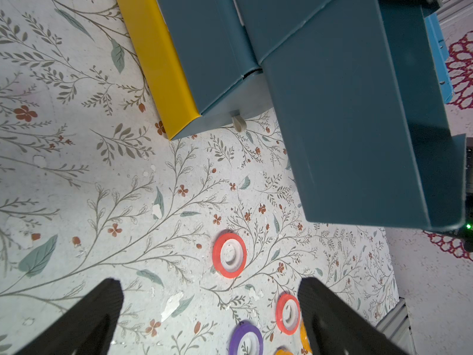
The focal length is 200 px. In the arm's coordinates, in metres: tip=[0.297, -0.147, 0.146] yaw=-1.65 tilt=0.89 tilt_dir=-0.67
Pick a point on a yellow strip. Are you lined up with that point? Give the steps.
Yellow strip: at (155, 51)
Where the gripper would land if lowered vertically: (139, 254)
Error right in the picture ≈ -0.012 m (measured parallel to the ground, though from here the point appears right of the landing spot)
Error up in the picture ≈ 0.194 m
Picture right, in the arm's axes = (cos(yaw), sin(yaw)) = (cos(-1.65), sin(-1.65)) = (-0.079, -0.997)
Picture up, in the arm's axes = (-sin(yaw), cos(yaw)) = (0.997, -0.079)
Move = error right * picture right + error up * picture up = -0.012 * (-0.079, -0.997) + 0.194 * (0.997, -0.079) = (0.194, -0.003) m
Target = tip + move = (0.297, -0.147) + (0.194, -0.003) = (0.491, -0.150) m
Distance to move = sqrt(0.194^2 + (-0.003)^2) = 0.194 m
Lined up (within 0.02 m)? 0.194 >= 0.02, so no
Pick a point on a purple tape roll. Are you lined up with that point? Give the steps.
Purple tape roll: at (246, 328)
Where the gripper would land if lowered vertically: (139, 254)
Error right in the picture ≈ 0.145 m
Error up in the picture ≈ -0.099 m
Picture right, in the arm's axes = (cos(yaw), sin(yaw)) = (cos(-1.65), sin(-1.65)) = (-0.079, -0.997)
Picture up, in the arm's axes = (-sin(yaw), cos(yaw)) = (0.997, -0.079)
Move = error right * picture right + error up * picture up = 0.145 * (-0.079, -0.997) + (-0.099) * (0.997, -0.079) = (-0.110, -0.137) m
Target = tip + move = (0.297, -0.147) + (-0.110, -0.137) = (0.187, -0.284) m
Distance to move = sqrt((-0.110)^2 + (-0.137)^2) = 0.176 m
Lined up (within 0.02 m)? 0.176 >= 0.02, so no
